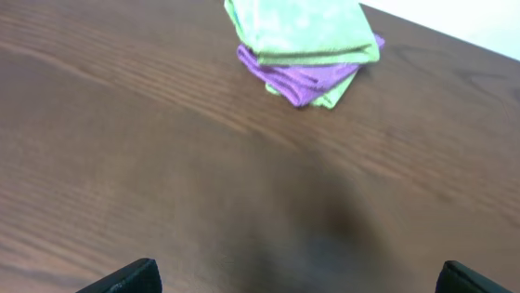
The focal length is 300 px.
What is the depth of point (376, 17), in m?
0.509
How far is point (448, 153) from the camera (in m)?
0.375
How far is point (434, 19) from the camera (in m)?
0.538
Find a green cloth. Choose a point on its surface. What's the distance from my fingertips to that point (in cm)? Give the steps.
Where the fingertips would meet: pixel (292, 275), depth ≈ 9.5 cm
Green cloth: pixel (296, 32), depth ≈ 31.2 cm
Ahead = object depth - fingertip depth = 31.2 - 9.5 = 21.7 cm
Right of the fingertips ≈ 0.2 cm
Down from the fingertips ≈ -17.5 cm
Straight-line distance = √(ahead² + right² + down²) = √(21.7² + 0.2² + (-17.5)²) = 27.9 cm
